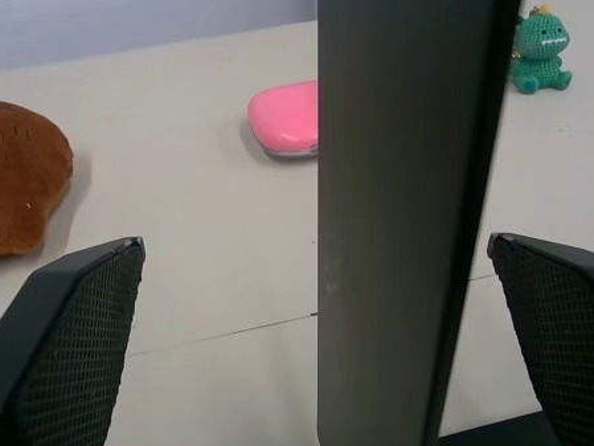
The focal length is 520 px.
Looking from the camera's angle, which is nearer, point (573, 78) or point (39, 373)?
point (39, 373)

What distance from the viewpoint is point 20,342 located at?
0.201 ft

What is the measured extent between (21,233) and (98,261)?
196mm

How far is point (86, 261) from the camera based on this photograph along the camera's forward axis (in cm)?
7.9

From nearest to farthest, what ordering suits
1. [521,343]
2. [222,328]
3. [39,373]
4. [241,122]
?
1. [39,373]
2. [521,343]
3. [222,328]
4. [241,122]

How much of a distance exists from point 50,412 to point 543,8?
1.258 ft

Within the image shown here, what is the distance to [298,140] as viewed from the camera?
0.297 m

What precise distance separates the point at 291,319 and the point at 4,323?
0.488ft

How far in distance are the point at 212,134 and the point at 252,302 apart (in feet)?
0.529

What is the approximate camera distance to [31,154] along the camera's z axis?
27.8 centimetres

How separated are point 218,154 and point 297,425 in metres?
0.193

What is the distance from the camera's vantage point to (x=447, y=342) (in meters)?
0.063

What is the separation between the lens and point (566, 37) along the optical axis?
334 mm

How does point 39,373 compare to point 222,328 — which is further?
point 222,328

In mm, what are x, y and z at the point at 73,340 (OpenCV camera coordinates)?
(-30, 16, 68)

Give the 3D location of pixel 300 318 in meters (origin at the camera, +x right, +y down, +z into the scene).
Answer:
(0.001, 0.038, 0.207)

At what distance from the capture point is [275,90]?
345mm

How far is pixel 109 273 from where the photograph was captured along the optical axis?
0.082m

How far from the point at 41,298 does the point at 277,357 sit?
0.436ft

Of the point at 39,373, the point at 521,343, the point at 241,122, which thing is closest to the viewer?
the point at 39,373

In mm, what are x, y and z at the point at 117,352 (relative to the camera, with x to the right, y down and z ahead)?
(-30, 22, 86)

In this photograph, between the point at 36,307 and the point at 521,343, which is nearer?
the point at 36,307

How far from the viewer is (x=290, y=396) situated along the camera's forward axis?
17.9cm
